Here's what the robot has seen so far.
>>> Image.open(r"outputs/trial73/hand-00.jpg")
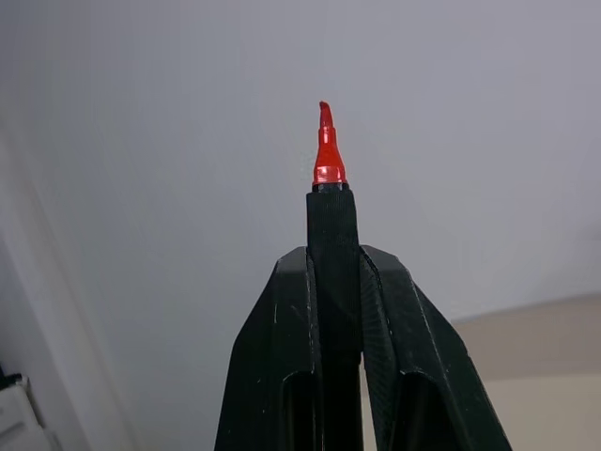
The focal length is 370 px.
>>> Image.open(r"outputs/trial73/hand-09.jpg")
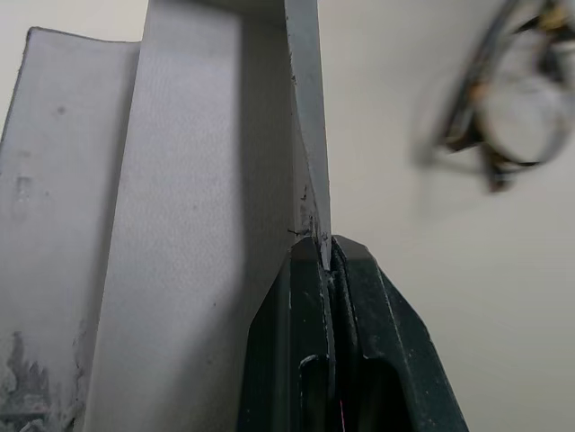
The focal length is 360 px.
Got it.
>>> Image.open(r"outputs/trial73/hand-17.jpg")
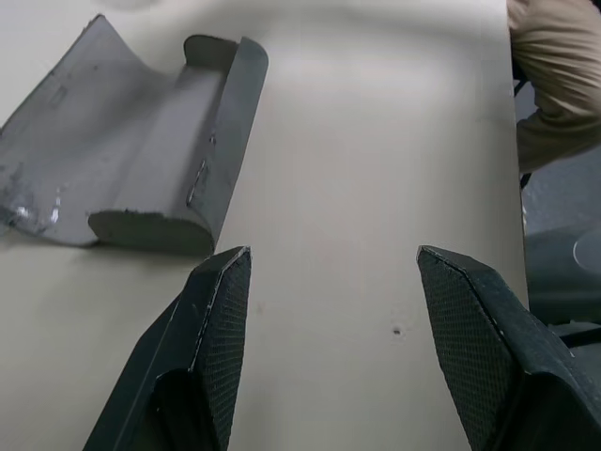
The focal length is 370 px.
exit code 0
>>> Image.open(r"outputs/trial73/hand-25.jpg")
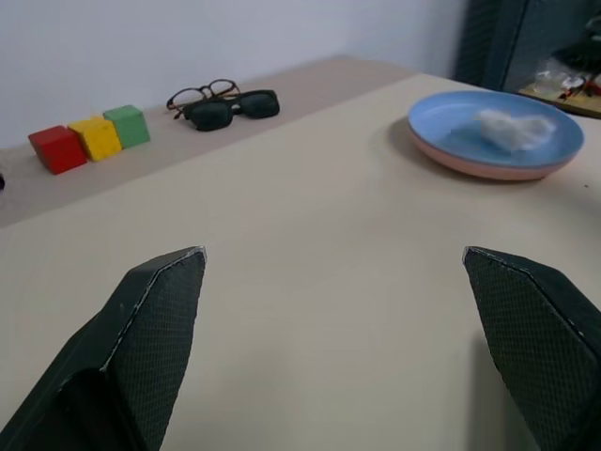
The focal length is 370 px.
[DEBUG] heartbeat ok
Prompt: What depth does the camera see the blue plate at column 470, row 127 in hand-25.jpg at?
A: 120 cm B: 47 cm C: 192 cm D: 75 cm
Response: B

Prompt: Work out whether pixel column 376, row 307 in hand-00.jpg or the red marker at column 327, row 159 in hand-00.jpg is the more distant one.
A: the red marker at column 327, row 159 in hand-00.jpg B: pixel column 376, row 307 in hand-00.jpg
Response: A

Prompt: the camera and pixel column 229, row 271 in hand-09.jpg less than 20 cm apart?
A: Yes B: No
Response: A

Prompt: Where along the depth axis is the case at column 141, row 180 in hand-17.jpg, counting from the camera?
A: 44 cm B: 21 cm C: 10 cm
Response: B

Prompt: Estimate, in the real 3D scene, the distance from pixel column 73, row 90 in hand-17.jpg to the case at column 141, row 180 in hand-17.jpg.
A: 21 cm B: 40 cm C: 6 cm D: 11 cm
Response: C

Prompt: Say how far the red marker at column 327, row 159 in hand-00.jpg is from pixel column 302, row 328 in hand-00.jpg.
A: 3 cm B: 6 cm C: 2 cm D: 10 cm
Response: B

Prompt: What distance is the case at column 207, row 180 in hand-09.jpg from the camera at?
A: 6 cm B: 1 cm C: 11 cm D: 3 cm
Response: C

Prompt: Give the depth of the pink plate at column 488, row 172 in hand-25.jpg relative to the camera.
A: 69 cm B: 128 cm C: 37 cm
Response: C

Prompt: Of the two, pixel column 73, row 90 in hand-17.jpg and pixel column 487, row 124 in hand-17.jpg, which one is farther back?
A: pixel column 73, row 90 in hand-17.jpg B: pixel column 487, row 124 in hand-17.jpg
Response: B

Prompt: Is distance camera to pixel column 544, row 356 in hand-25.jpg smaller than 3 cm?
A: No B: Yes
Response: A

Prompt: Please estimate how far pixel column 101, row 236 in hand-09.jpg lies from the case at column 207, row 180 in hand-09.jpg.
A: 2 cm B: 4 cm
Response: B

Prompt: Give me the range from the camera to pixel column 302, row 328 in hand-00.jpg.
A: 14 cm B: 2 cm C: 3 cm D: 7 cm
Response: D

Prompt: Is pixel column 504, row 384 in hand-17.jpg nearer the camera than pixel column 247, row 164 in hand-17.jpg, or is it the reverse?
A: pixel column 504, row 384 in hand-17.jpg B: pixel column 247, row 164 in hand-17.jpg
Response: A

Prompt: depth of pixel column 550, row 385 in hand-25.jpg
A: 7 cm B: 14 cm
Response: A

